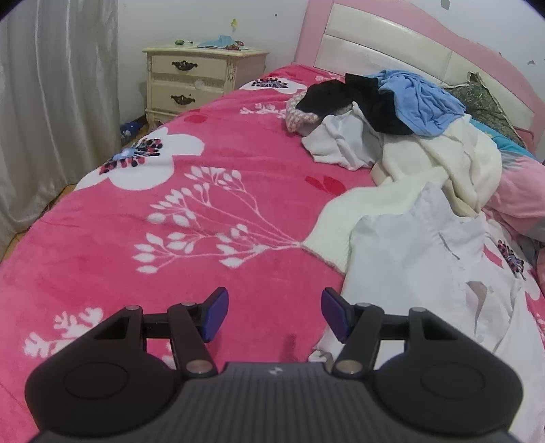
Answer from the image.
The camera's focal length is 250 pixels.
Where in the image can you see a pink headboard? (391,37)
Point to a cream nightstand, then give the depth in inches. (201,78), 40.7 inches
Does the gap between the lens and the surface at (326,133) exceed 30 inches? No.
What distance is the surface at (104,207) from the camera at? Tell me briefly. Depth: 10.7 inches.
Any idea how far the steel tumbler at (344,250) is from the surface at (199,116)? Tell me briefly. The camera can't see the steel tumbler from here.
